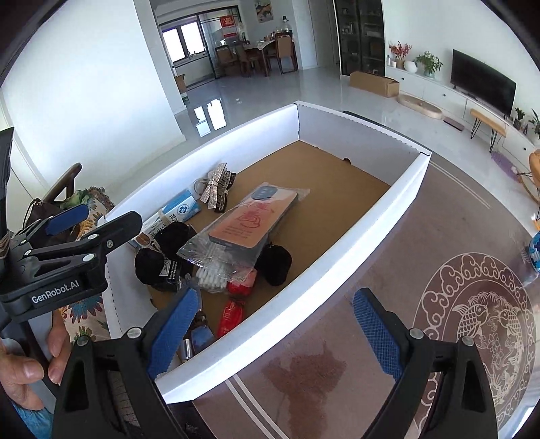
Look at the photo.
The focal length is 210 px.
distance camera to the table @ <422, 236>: 27 cm
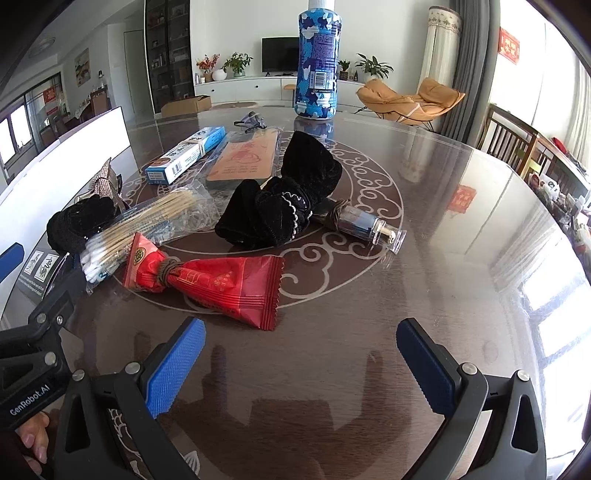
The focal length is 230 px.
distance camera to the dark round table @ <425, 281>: 15 cm
